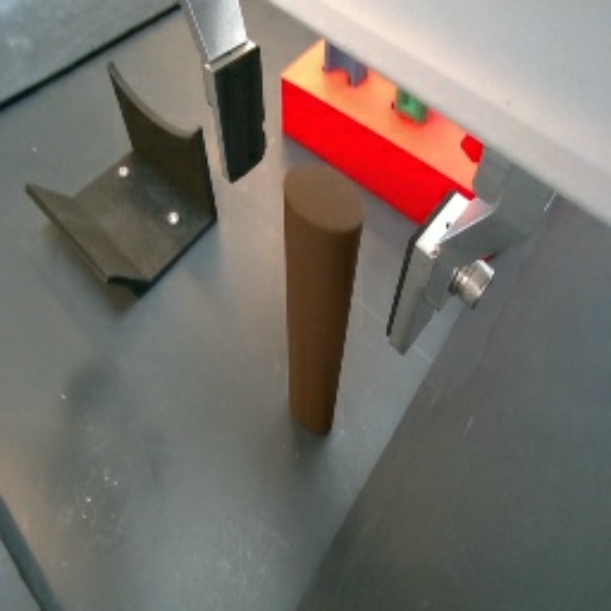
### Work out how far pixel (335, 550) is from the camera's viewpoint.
Approximately 213 millimeters

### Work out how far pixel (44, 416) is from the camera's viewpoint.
Approximately 260 millimeters

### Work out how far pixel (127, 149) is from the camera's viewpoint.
Approximately 391 millimeters

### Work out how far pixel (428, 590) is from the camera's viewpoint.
Approximately 162 millimeters

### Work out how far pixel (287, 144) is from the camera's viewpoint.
Approximately 393 millimeters

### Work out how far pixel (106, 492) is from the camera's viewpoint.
Approximately 238 millimeters

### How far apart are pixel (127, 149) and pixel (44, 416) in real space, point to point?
Approximately 225 millimeters

